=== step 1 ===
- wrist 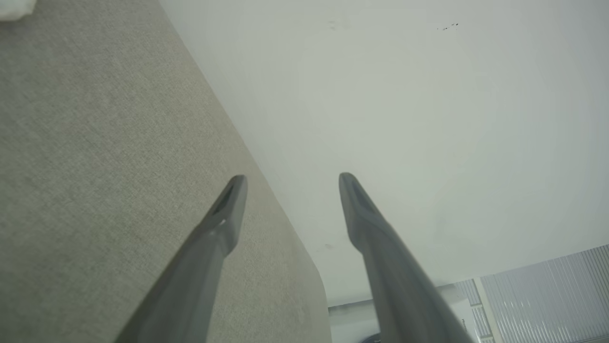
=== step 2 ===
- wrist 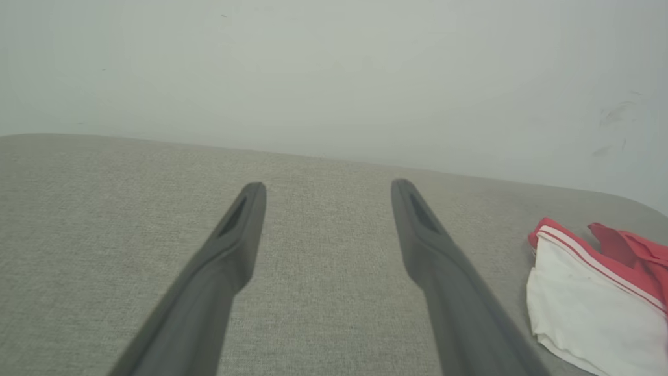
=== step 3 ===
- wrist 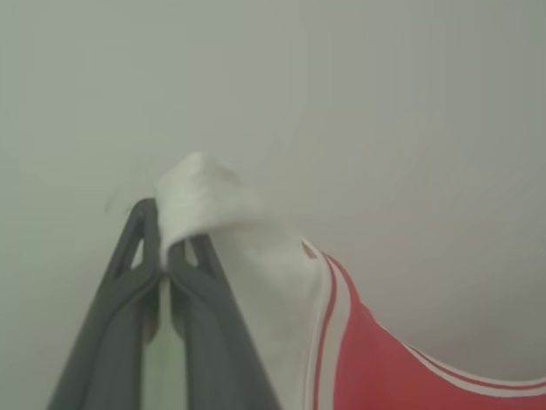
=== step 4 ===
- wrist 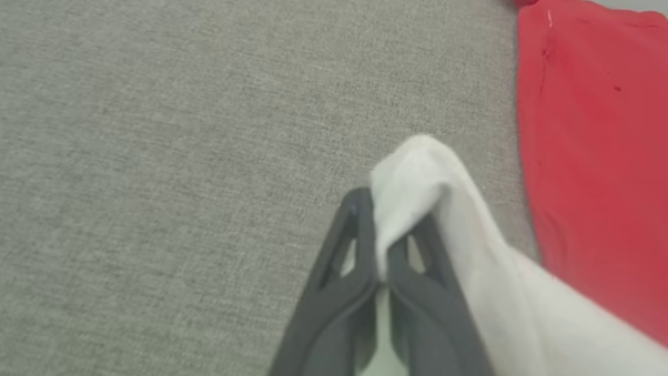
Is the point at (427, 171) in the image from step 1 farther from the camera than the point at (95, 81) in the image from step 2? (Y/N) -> Y
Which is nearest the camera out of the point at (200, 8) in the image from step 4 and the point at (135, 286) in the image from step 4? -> the point at (135, 286) in the image from step 4
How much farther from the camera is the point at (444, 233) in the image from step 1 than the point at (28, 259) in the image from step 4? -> 79.6 cm
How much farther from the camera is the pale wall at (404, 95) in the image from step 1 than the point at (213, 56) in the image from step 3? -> 37.9 cm
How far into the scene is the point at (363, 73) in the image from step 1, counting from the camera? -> 58.0 cm
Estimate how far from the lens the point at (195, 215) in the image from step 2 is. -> 31.1 cm
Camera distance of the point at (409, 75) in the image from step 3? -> 27.9 cm
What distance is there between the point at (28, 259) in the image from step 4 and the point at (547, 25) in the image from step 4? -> 25.2 cm
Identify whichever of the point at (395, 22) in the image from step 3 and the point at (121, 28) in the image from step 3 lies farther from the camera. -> the point at (395, 22) in the image from step 3
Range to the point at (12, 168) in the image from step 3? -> 22.4 cm
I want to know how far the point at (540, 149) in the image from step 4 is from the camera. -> 20.3 cm
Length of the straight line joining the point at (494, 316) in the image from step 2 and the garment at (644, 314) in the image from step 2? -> 29.9 cm
